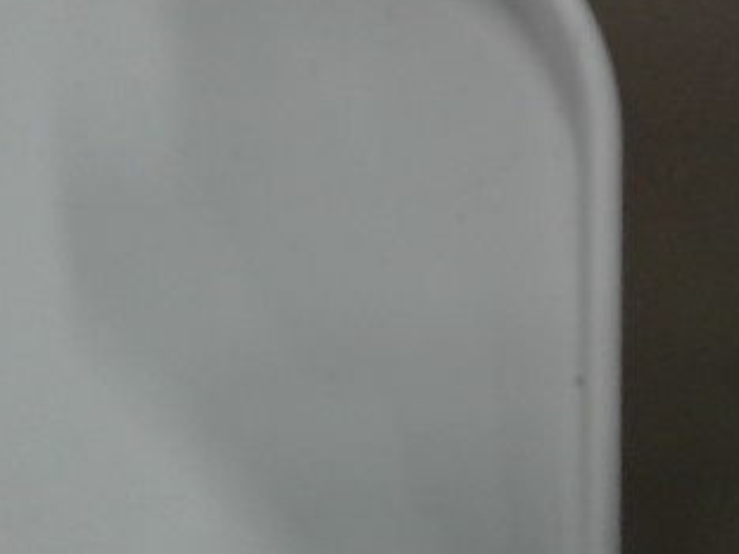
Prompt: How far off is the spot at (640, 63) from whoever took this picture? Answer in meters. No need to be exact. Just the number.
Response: 0.17

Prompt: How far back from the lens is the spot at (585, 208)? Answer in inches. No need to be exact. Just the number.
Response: 7

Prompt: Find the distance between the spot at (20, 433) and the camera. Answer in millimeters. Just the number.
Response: 202

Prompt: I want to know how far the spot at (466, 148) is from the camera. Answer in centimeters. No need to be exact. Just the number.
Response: 17

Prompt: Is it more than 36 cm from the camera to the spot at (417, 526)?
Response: no

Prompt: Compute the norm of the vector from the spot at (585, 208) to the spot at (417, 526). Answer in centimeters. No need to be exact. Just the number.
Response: 6

